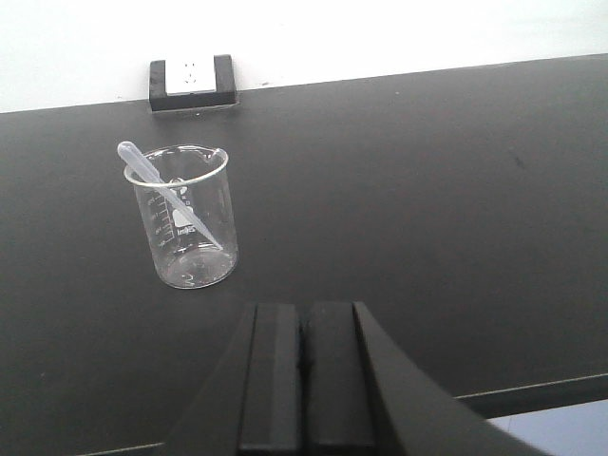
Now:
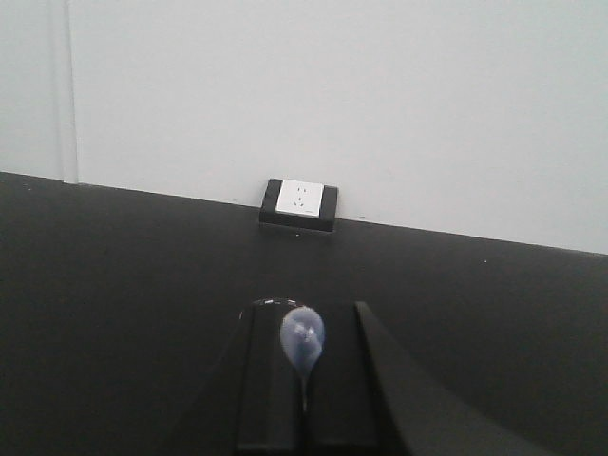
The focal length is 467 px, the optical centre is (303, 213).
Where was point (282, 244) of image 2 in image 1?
[183, 125]
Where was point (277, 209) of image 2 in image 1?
[168, 92]
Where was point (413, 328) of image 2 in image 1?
[335, 162]
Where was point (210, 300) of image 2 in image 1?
[109, 191]
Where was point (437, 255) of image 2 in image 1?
[348, 98]
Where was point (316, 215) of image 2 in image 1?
[213, 88]
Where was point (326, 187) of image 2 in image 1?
[216, 57]
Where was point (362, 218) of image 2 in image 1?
[266, 85]
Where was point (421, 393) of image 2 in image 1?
on the gripper
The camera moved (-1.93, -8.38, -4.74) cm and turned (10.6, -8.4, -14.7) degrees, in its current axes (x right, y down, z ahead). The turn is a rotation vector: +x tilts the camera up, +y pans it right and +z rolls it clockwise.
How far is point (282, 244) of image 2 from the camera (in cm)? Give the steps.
Match in image 1: (183, 125)
Lens distortion: small
Corrected for the turn = (183, 125) rotated by (-10.6, 8.4, 14.7) degrees = (269, 195)
Parallax in y = 195 − 244 = -49 px
Pixels from centre = 195 − 213 = -18 px
Depth = (focal length × move down − pixels from centre × move ahead) ÷ parallax = (467 × (-8.38) − (-18) × (-4.74)) ÷ (-49) = (-3913.46 − 85.32) ÷ (-49) = -3998.78 ÷ (-49) = 81.6 cm
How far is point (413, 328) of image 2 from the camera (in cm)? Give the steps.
Match in image 1: (335, 162)
Lens distortion: small
Corrected for the turn = (335, 162) rotated by (-10.6, 8.4, 14.7) degrees = (405, 267)
Parallax in y = 267 − 328 = -61 px
Pixels from centre = 267 − 213 = 54 px
Depth = (focal length × move down − pixels from centre × move ahead) ÷ parallax = (467 × (-8.38) − 54 × (-4.74)) ÷ (-61) = (-3913.46 − (-255.96)) ÷ (-61) = -3657.5 ÷ (-61) = 60.0 cm
